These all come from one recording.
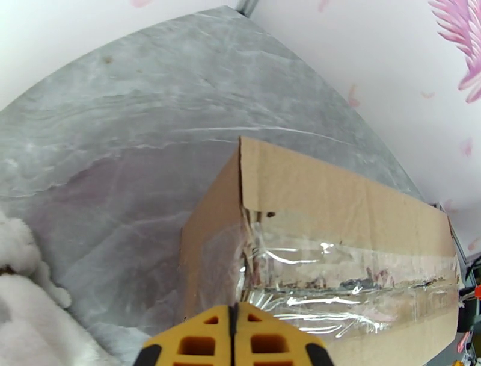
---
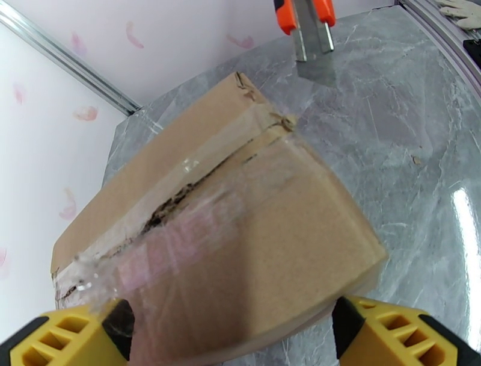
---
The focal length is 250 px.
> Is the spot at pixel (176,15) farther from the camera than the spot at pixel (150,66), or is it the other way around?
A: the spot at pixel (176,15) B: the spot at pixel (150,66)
B: the spot at pixel (150,66)
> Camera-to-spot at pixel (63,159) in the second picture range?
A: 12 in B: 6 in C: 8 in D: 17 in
D: 17 in
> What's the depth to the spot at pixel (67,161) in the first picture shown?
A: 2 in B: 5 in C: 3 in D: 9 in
D: 9 in
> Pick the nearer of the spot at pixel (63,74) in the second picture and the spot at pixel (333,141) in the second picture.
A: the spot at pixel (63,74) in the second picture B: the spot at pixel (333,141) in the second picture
B: the spot at pixel (333,141) in the second picture
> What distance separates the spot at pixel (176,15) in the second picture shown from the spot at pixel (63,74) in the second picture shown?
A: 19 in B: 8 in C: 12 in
C: 12 in
